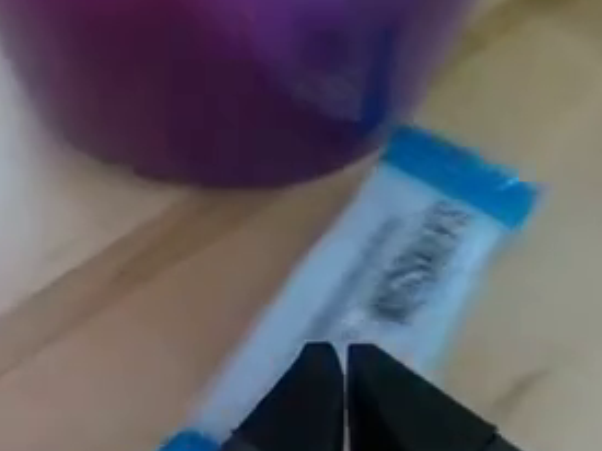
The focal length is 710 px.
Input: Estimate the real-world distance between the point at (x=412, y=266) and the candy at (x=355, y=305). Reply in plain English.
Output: A straight line from the point at (x=412, y=266) to the candy at (x=355, y=305) would be 0.015 metres long.
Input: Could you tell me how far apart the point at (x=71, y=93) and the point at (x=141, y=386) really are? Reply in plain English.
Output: The distance of the point at (x=71, y=93) from the point at (x=141, y=386) is about 0.056 metres.
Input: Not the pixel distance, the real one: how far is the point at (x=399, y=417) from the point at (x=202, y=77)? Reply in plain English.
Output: The point at (x=202, y=77) lies at a distance from the point at (x=399, y=417) of about 0.067 metres.
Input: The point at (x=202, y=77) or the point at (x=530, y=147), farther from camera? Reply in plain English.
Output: Of the point at (x=202, y=77) and the point at (x=530, y=147), the one with the larger depth is the point at (x=530, y=147).
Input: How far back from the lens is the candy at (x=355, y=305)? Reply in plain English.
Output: The camera's distance to the candy at (x=355, y=305) comes out to 0.134 metres.
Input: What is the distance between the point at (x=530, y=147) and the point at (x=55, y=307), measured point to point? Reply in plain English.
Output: The distance from the point at (x=530, y=147) to the point at (x=55, y=307) is 0.121 metres.
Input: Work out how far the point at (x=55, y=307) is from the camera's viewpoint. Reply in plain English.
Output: From the lens, the point at (x=55, y=307) is about 0.139 metres away.
